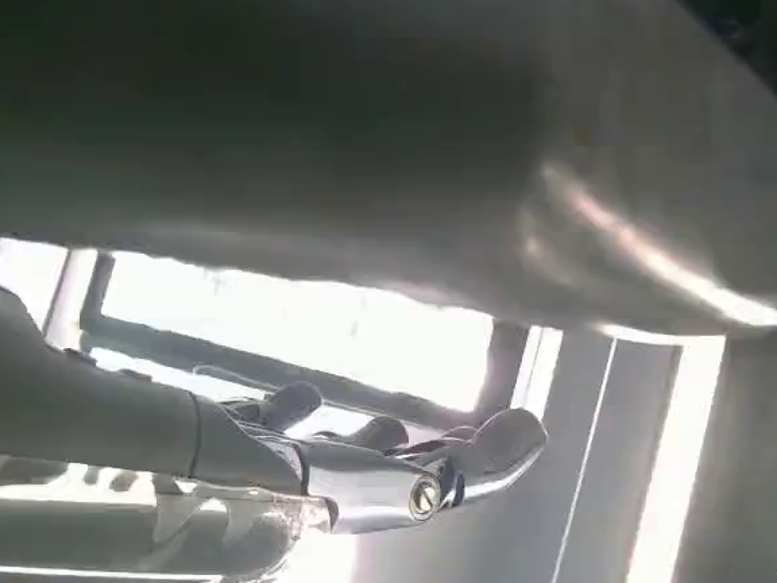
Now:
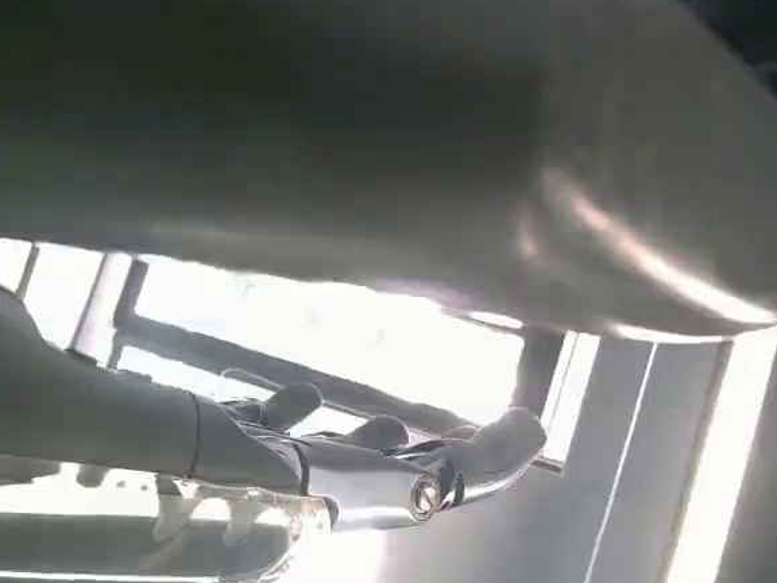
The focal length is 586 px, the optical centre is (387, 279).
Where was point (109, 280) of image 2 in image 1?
[75, 278]
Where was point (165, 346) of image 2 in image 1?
[134, 345]
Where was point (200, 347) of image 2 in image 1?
[171, 345]
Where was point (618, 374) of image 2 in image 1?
[584, 356]
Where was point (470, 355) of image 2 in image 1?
[440, 343]
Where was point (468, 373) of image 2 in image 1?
[439, 360]
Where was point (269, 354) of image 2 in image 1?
[243, 350]
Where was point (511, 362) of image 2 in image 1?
[480, 347]
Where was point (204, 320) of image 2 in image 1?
[174, 318]
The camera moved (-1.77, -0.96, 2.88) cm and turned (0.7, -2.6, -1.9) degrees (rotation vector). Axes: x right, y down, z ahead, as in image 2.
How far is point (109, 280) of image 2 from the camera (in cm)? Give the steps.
In image 1: (75, 278)
Lens distortion: small
Corrected for the turn = (75, 278) rotated by (-0.7, 2.6, 1.9) degrees = (108, 275)
Parallax in y = 275 - 280 = -5 px, too small to triangulate
Depth by eye ≈ 252.5 cm
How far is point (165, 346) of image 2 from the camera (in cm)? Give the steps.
In image 1: (134, 345)
Lens distortion: small
Corrected for the turn = (134, 345) rotated by (-0.7, 2.6, 1.9) degrees = (163, 343)
Parallax in y = 343 - 346 = -3 px, too small to triangulate
Depth by eye ≈ 270.7 cm
